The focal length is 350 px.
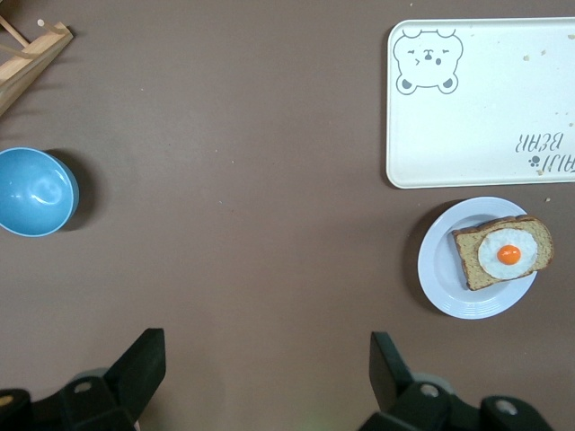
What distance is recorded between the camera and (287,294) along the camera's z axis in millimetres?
624

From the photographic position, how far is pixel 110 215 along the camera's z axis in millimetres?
582

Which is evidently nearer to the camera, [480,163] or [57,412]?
[57,412]

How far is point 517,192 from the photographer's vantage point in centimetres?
61.5

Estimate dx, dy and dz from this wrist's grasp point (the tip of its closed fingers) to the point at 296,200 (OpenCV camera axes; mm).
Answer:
(20, -94, 431)

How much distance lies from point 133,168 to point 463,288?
0.610 meters

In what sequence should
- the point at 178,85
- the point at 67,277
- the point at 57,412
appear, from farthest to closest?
1. the point at 67,277
2. the point at 178,85
3. the point at 57,412

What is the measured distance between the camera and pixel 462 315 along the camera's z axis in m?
0.616

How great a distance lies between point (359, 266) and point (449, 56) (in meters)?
0.381

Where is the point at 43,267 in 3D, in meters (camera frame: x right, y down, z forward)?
(-0.423, 0.082, 0.591)

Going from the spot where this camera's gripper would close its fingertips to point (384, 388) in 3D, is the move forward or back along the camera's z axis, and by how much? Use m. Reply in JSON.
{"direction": "back", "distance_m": 0.039}

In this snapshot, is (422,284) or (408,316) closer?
(422,284)

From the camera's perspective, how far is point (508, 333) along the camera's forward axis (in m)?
0.663

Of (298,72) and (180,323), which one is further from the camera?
(180,323)

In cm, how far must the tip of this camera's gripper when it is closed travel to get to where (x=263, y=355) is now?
51.5

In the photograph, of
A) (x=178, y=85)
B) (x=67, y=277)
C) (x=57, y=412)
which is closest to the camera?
(x=57, y=412)

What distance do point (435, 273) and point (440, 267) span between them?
0.015 m

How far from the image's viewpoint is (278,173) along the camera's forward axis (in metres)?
0.585

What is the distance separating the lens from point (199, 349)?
63.3 centimetres

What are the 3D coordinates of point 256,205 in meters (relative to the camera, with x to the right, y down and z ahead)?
(-0.057, -0.024, 0.593)

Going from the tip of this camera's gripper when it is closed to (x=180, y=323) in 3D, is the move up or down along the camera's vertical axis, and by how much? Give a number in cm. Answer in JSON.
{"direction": "down", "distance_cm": 12.5}

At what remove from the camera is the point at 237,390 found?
25.66 inches

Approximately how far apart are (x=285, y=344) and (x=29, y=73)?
604 millimetres

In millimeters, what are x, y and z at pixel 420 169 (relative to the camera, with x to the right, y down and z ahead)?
(223, -86, 594)

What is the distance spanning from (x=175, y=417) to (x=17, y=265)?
1.287ft

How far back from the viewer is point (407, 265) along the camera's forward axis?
62.7 cm

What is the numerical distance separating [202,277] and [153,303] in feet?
0.333
